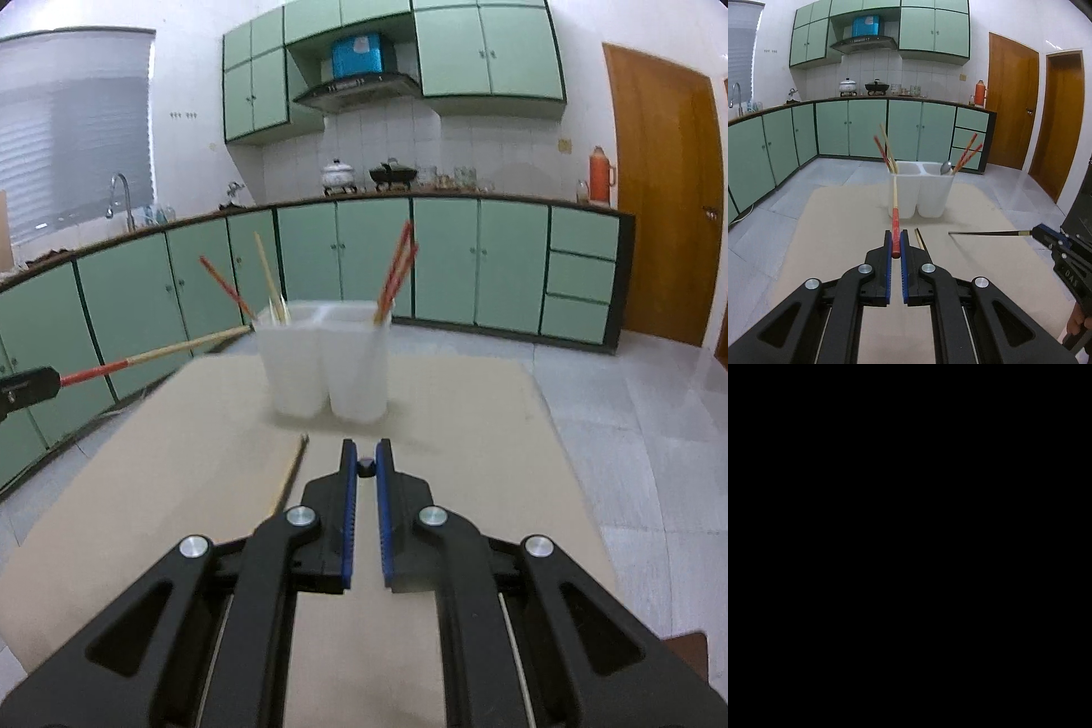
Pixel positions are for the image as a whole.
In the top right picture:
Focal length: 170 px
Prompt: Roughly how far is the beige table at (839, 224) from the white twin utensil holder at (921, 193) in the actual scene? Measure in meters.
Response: I get 0.200 m.

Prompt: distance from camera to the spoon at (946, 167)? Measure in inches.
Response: Maybe 16.2 in.

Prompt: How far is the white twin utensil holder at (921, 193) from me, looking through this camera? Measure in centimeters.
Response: The depth is 38.5 cm.

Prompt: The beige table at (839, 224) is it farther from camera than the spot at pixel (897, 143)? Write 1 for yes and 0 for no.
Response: 0

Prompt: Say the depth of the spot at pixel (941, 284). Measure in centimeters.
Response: I'd estimate 6.6 cm.

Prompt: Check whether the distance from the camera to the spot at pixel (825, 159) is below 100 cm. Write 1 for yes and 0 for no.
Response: 0

